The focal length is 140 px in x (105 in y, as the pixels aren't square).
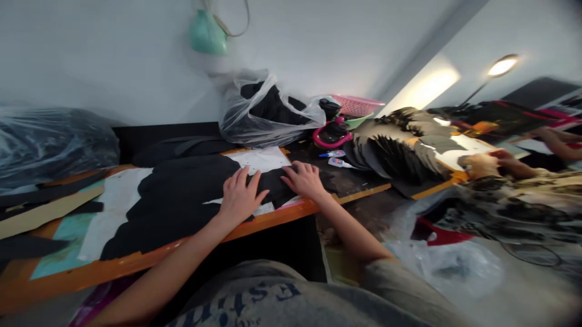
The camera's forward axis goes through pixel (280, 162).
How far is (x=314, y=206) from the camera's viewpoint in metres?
0.416

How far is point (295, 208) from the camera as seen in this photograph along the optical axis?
405 millimetres

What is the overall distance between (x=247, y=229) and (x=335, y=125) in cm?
52.1

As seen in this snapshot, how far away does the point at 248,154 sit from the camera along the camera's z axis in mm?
531

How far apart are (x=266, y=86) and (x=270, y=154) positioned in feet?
0.943

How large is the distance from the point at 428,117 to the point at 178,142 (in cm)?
139.2

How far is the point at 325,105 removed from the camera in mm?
525

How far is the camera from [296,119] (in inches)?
20.42

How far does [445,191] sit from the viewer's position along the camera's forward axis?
62.6 cm

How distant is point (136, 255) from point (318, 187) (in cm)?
43.5

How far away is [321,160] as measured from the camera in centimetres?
56.2

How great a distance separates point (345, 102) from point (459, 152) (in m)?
0.779

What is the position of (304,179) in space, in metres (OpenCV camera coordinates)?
(0.066, 0.062, 0.386)

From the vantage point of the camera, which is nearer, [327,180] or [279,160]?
[327,180]

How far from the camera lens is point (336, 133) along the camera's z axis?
527 mm

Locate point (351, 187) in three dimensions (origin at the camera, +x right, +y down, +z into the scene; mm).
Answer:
(241, 111, 486)

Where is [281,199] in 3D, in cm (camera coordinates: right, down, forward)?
(0.5, 14.2, 40.9)

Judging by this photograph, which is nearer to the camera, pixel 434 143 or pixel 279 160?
pixel 279 160

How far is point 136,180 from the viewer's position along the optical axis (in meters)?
0.400

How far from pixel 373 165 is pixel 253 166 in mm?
436
